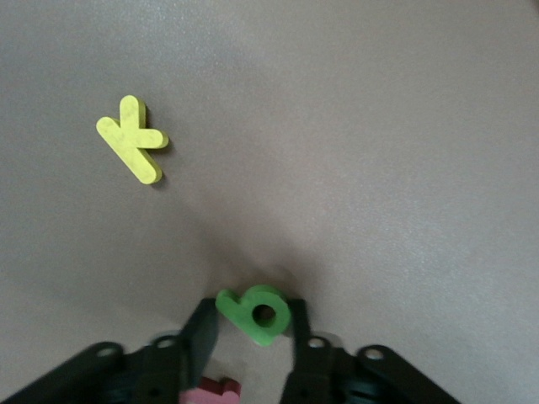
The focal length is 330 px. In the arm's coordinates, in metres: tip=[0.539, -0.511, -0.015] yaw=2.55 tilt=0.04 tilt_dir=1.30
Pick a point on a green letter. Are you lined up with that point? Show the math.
Green letter: at (257, 314)
Where the gripper would land: (251, 328)
Offset right in the picture ≈ 0.003 m
Offset up in the picture ≈ 0.013 m
Picture right, in the arm's axes = (cos(yaw), sin(yaw)) = (cos(2.55), sin(2.55)) = (-0.830, 0.558)
Picture up, in the arm's axes = (-sin(yaw), cos(yaw)) = (-0.558, -0.830)
Move = offset right × picture right + offset up × picture up = 0.003 × (-0.830, 0.558) + 0.013 × (-0.558, -0.830) = (-0.010, -0.009) m
New position = tip + move = (0.539, -0.511) + (-0.010, -0.009) = (0.529, -0.520) m
Length of the move = √((-0.010)² + (-0.009)²) = 0.013 m
Lined up (within 0.02 m)? 0.013 < 0.02, so yes
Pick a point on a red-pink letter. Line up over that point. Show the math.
Red-pink letter: at (214, 392)
Where the gripper would land: (251, 328)
Offset right in the picture ≈ -0.018 m
Offset up in the picture ≈ -0.025 m
Picture right, in the arm's axes = (cos(yaw), sin(yaw)) = (cos(2.55), sin(2.55)) = (-0.830, 0.558)
Picture up, in the arm's axes = (-sin(yaw), cos(yaw)) = (-0.558, -0.830)
Move = offset right × picture right + offset up × picture up = -0.018 × (-0.830, 0.558) + (-0.025) × (-0.558, -0.830) = (0.029, 0.011) m
New position = tip + move = (0.539, -0.511) + (0.029, 0.011) = (0.568, -0.500) m
Length of the move = √(0.029² + 0.011²) = 0.031 m
Lined up before the move (within 0.02 m)? 0.031 ≥ 0.02, so no
